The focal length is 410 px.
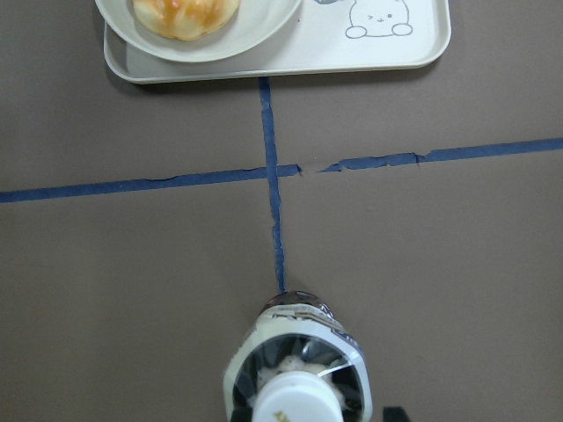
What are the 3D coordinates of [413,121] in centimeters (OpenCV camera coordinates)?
(11.6, -7.7, 35.8)

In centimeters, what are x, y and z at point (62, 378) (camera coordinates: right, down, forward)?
(-18.5, 14.3, 34.2)

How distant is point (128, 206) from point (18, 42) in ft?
0.649

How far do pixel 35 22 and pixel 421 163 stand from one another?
0.386 metres

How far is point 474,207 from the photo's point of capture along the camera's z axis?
1.135 ft

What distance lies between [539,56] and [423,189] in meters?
0.161

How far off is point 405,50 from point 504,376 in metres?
0.289

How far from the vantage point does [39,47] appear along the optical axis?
0.385 meters

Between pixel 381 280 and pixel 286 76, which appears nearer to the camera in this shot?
pixel 381 280

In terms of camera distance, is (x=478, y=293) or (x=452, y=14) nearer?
(x=478, y=293)

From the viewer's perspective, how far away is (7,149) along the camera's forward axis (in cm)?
37.2

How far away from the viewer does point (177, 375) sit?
338 mm

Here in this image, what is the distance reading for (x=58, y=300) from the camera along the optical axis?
1.153ft

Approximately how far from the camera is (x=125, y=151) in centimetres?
36.6

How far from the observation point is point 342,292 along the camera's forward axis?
0.341 m

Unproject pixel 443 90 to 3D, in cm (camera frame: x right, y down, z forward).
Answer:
(14.3, -10.5, 36.1)

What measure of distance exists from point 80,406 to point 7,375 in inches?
2.75

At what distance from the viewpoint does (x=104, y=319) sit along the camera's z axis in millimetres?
347

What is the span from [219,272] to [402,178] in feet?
0.583

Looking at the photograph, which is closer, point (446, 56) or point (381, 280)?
point (381, 280)

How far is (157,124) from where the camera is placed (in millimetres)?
369
